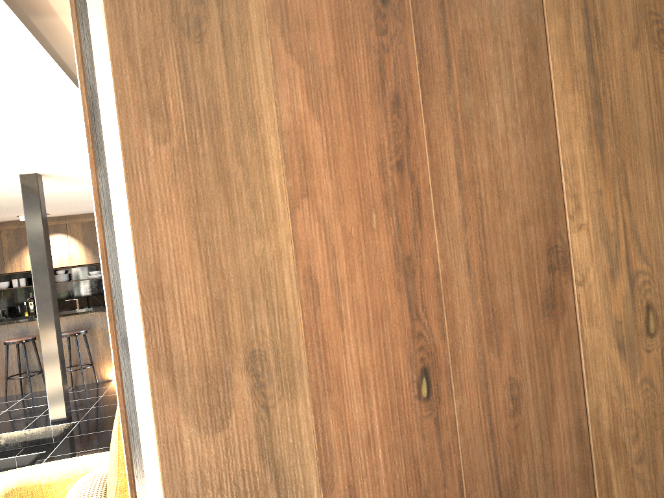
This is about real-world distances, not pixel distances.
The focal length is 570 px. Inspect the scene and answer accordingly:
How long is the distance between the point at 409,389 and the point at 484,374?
17cm

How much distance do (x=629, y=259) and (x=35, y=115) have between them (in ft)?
13.1

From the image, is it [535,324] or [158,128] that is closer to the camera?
[158,128]

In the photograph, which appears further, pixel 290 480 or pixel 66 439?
pixel 66 439

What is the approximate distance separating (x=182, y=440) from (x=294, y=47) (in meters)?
0.80

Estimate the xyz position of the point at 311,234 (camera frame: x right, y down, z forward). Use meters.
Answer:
(-0.04, -0.04, 1.15)

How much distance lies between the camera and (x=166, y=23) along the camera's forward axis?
1097mm

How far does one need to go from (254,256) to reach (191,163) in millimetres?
215

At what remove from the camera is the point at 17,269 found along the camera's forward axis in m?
10.7

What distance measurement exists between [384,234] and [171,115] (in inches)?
18.8

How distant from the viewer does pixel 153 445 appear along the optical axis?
3.64ft

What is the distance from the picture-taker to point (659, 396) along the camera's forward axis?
1293 mm

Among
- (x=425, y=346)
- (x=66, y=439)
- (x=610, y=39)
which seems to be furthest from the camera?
(x=66, y=439)

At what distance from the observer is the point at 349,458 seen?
116cm

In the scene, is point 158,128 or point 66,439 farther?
point 66,439

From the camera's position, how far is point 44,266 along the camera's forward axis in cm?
620

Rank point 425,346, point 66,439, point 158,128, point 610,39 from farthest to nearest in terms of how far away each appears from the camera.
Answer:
point 66,439 → point 610,39 → point 425,346 → point 158,128

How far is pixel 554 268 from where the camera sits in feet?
4.09

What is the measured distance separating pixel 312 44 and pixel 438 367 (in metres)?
0.71

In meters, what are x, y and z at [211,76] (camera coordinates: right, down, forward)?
(-0.23, -0.35, 1.11)

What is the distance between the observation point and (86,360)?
8158mm

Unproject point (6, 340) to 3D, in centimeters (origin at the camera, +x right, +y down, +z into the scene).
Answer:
(-433, 111, 763)

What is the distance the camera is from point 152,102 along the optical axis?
1.09 meters
